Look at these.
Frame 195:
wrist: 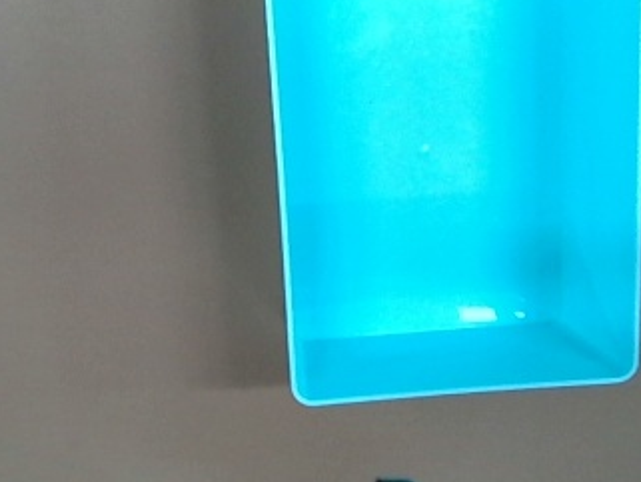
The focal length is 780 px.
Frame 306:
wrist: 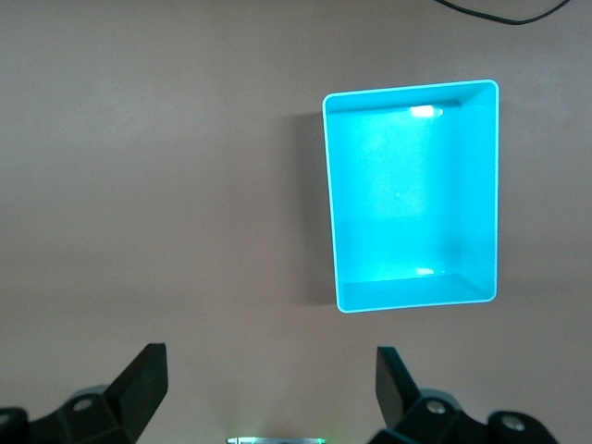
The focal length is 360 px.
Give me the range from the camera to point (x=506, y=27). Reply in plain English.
It's 0.556m away.
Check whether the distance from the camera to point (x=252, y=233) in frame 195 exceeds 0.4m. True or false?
true
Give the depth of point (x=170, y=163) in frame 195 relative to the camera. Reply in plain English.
About 0.594m from the camera.
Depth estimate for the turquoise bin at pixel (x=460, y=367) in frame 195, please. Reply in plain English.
Close to 0.575m.
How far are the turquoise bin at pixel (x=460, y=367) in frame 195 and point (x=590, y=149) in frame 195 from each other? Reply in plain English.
approx 0.180m
